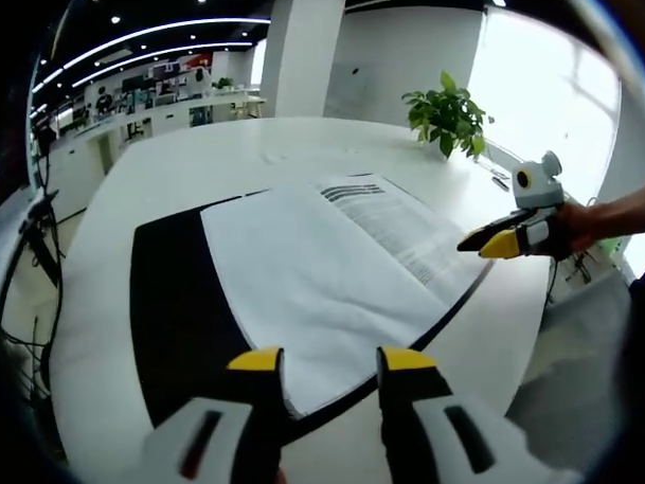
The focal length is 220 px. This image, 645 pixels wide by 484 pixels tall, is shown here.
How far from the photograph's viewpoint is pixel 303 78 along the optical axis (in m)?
2.271

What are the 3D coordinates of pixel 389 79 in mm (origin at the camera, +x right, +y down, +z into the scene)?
(852, -2146, 2277)

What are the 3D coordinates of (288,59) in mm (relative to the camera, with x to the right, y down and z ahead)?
(-428, -2179, 1988)

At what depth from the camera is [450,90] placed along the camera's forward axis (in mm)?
637

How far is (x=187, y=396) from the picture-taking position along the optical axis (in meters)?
0.117

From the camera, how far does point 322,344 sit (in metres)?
0.172

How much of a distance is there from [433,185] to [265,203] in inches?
16.47

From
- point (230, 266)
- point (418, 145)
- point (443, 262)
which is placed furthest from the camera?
point (418, 145)

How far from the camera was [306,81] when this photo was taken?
91.22 inches

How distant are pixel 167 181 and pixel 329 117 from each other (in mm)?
3582

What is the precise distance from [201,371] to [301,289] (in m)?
0.122

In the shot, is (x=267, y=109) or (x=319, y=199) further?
(x=267, y=109)

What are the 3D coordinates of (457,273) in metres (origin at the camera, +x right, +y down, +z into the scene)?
(0.174, 0.041, 0.250)

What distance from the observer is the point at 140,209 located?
28.5cm

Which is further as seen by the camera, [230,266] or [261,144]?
[261,144]

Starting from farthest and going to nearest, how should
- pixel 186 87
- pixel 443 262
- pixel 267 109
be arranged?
pixel 186 87 > pixel 267 109 > pixel 443 262

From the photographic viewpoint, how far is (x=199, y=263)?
0.223m

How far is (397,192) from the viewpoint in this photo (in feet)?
1.363

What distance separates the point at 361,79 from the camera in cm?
257.5

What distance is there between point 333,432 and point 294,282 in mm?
145

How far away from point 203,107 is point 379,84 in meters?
3.210

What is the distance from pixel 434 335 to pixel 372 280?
3.52 inches
